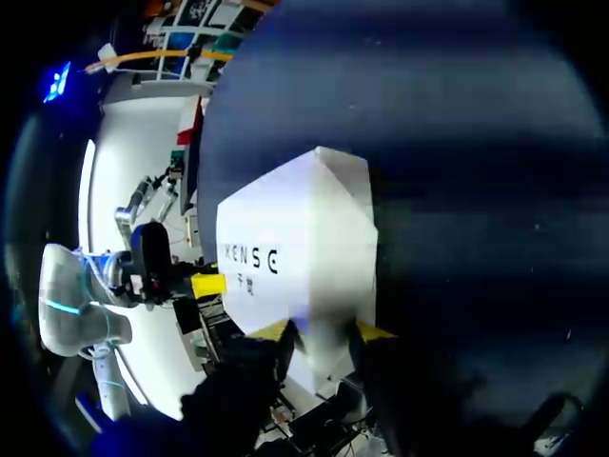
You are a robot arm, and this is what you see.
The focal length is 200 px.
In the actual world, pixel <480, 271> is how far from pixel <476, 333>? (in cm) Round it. 4cm
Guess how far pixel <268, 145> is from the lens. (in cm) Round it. 21cm
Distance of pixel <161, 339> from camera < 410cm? yes
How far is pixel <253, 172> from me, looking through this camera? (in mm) 243mm
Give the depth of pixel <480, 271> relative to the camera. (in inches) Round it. 3in
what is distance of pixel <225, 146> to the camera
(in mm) 345mm
